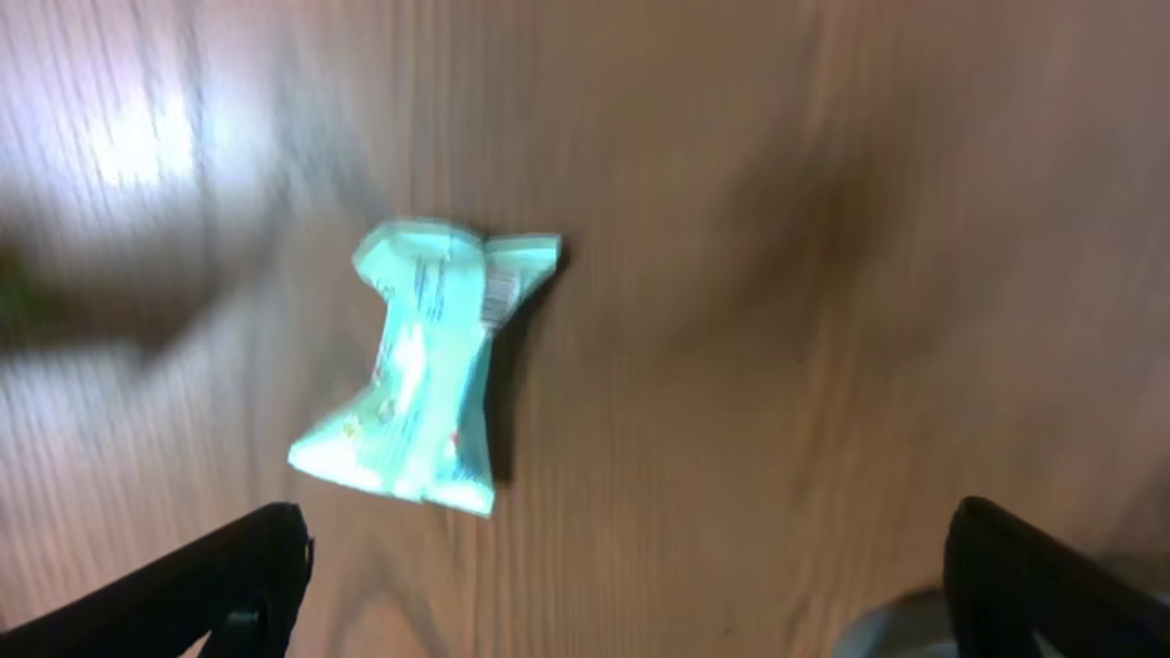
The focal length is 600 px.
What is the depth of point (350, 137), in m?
0.241
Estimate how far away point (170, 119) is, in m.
0.229
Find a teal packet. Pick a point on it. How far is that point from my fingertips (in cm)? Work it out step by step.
Where the fingertips would meet: pixel (582, 539), depth ≈ 9.5 cm
Teal packet: pixel (395, 446), depth ≈ 23.6 cm
Ahead = object depth − fingertip depth = 23.6 − 9.5 = 14.1 cm
Right of the fingertips ≈ -7.6 cm
Down from the fingertips ≈ 1.3 cm
Distance = √(ahead² + right² + down²) = √(14.1² + (-7.6)² + 1.3²) = 16.1 cm
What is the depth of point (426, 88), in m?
0.242
